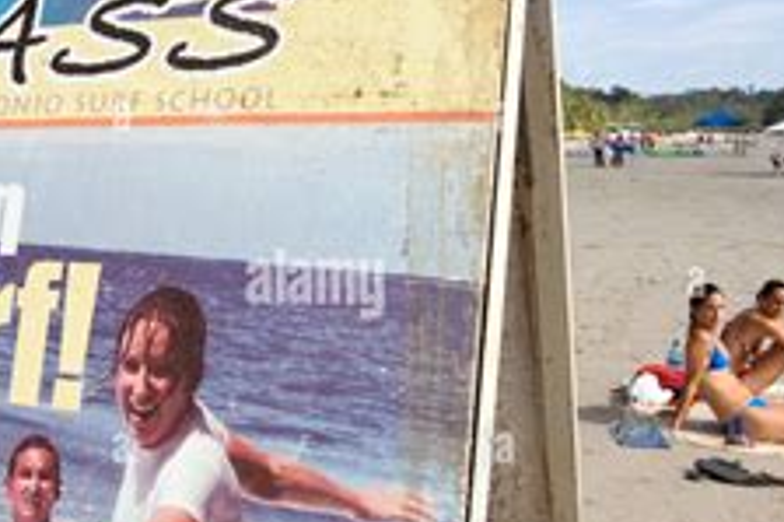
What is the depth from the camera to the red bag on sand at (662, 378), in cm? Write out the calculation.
Opposite edges: (641, 365), (683, 386)
Real size parallel to the image plane ~ 30.0 cm
Apparent size = sqrt((683 - 641)**2 + (386 - 365)**2) = 47 px
Focal length ~ 1090 px
Depth = focal length * real size / apparent size = 1090 * 30.0 / 47 = 695.7 cm
